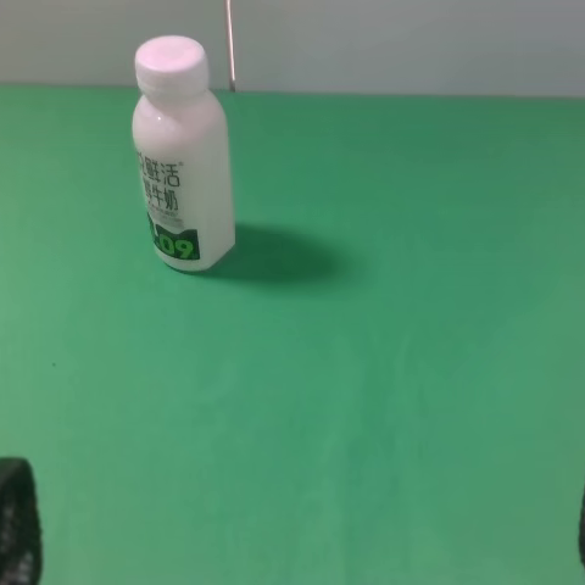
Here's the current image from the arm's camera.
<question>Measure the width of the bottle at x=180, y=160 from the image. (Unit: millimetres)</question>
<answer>55</answer>
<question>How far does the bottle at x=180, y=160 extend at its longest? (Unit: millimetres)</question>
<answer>155</answer>
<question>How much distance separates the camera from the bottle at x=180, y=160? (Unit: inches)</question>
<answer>17.1</answer>
